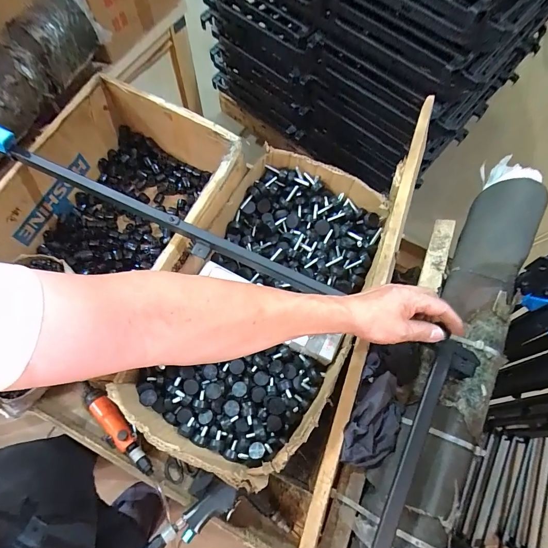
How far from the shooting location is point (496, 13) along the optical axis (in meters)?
0.81

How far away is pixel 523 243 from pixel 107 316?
0.65 meters

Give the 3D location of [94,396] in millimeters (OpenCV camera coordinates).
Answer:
(-366, 253, 623)

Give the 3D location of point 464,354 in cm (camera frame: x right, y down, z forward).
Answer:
(27.4, 12.0, 46.3)

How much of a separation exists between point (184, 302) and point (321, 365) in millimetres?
374

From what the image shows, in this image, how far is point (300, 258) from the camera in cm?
69.0

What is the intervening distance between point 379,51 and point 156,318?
1172mm

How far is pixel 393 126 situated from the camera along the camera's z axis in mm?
1253

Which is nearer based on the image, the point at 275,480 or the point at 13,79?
the point at 275,480

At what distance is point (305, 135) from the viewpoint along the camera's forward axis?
1.43 m

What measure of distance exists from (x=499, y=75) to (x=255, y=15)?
0.94 meters

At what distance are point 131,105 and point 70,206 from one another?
26.7 cm

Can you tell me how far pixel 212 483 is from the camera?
0.60 m

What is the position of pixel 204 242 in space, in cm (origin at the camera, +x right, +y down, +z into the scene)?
(-11.5, -4.7, 52.8)

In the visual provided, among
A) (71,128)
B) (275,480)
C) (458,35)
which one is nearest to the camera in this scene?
(275,480)

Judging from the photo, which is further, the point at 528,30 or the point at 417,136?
the point at 528,30

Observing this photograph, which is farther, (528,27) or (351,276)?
(528,27)

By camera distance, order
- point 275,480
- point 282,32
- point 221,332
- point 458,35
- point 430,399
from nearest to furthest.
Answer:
point 221,332
point 430,399
point 275,480
point 458,35
point 282,32

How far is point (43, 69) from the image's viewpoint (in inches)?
30.31

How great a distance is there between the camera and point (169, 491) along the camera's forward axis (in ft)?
1.89

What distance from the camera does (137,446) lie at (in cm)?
59.6

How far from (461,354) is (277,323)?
0.942ft

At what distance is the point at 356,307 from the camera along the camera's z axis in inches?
16.13
